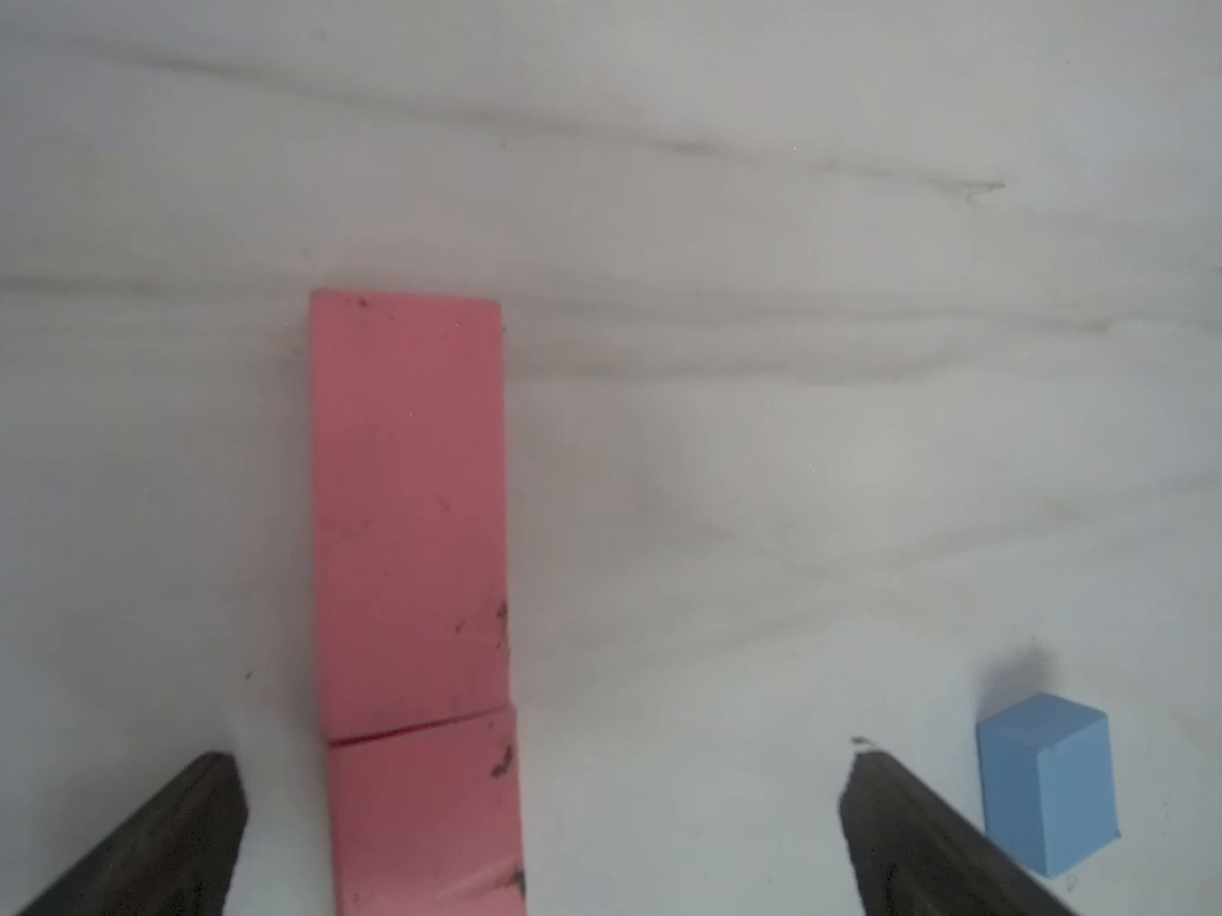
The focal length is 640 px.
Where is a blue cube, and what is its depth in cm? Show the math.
Location: (1046, 788)
Endpoints: (981, 793), (1113, 779)
Span in pixels = sqrt((1113 - 981)^2 + (793 - 779)^2) = 133 px
Real span ≈ 3.2 cm
Distance from the camera = focal length * real span / span in pixels = 640 * 3.2 / 133 = 15.4 cm
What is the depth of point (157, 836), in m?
0.08
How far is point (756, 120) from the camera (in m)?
0.14
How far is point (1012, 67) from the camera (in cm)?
16.7
